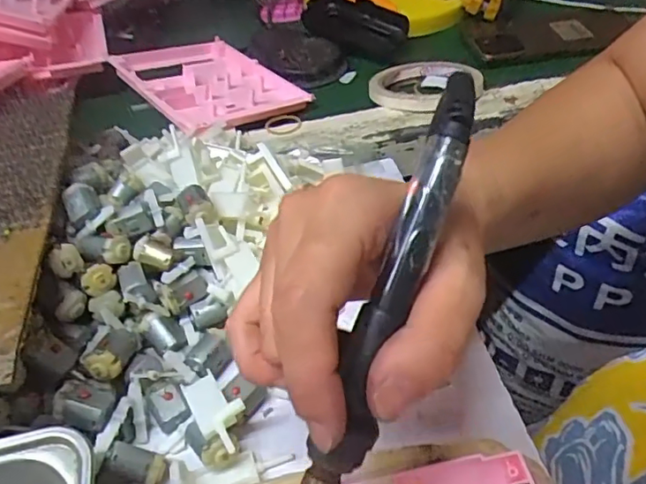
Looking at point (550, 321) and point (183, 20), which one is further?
point (550, 321)

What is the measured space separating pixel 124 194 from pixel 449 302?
274 mm

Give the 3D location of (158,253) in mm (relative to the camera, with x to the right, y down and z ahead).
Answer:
(-101, 7, 337)

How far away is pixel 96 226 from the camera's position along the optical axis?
0.340 meters

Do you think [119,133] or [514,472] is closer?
[514,472]

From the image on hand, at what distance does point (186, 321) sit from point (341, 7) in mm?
400

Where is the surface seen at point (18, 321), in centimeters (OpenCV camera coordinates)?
(-14.1, 3.7, 25.6)

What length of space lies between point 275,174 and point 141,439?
0.188 m

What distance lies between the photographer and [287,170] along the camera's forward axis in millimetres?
406

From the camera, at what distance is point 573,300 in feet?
2.273

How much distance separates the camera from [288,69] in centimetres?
54.2

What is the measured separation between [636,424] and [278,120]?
13.77 inches

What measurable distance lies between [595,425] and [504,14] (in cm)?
43.4

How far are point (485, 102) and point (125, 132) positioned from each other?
31.4 centimetres

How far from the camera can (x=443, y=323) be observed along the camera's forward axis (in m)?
0.174

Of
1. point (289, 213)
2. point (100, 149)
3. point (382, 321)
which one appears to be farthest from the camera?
point (100, 149)

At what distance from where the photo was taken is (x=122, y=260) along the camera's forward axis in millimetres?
334

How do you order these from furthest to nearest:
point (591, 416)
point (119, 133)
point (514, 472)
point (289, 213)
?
point (119, 133) > point (591, 416) > point (514, 472) > point (289, 213)

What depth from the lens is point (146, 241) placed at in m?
0.336

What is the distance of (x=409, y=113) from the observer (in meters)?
0.464

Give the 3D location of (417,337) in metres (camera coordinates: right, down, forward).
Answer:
(0.029, 0.029, 0.170)

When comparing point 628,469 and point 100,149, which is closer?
point 628,469

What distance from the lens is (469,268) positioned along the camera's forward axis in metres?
0.191
